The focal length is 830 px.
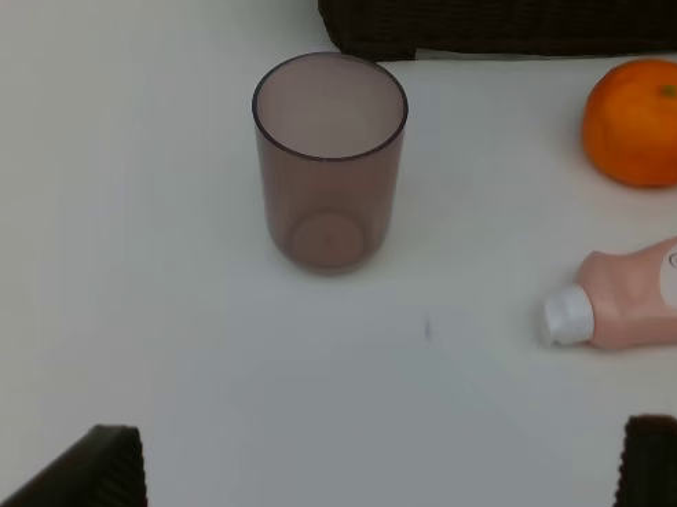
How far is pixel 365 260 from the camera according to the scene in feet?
1.473

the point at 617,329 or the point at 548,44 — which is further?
the point at 548,44

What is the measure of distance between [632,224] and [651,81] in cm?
7.9

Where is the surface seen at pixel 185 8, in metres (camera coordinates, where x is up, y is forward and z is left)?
(0.165, 0.565, 0.103)

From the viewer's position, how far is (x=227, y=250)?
0.453 meters

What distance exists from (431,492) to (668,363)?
13.7cm

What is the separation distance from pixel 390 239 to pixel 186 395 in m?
0.137

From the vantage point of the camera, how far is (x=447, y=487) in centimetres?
37.8

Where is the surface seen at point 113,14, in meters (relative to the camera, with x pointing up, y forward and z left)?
(0.160, 0.561, 0.150)

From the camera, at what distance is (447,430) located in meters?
0.394

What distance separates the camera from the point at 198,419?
15.64 inches

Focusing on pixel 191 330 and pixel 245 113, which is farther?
pixel 245 113

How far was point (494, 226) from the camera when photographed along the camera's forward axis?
1.522ft

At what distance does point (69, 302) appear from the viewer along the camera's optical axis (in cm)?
43.4

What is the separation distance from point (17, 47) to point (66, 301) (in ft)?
0.662

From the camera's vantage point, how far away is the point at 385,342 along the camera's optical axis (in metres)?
0.421

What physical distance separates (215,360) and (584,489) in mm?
182

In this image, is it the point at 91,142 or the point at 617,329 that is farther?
the point at 91,142

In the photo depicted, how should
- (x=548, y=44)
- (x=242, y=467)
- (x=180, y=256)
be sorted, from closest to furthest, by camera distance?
(x=242, y=467) < (x=180, y=256) < (x=548, y=44)

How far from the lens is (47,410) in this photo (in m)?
0.400

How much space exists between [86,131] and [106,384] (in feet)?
0.554

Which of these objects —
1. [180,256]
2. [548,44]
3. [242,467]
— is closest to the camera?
[242,467]

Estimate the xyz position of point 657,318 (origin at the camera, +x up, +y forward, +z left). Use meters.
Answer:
(-0.031, 0.397, -0.151)
